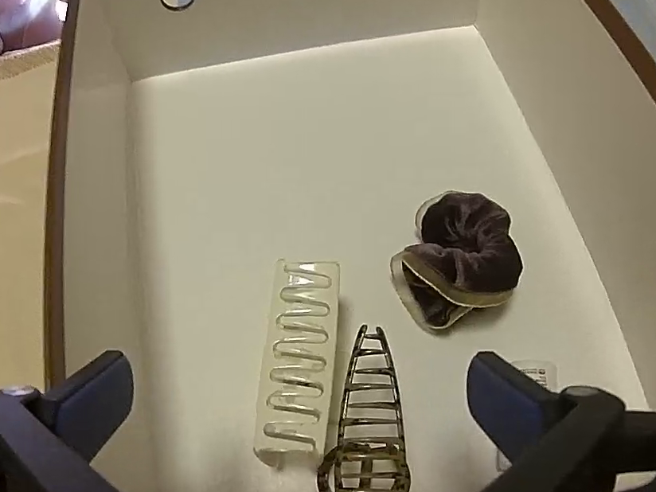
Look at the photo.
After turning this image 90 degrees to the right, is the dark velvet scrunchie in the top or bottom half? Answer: Bottom
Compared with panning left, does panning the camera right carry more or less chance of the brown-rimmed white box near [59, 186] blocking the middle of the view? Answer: Less
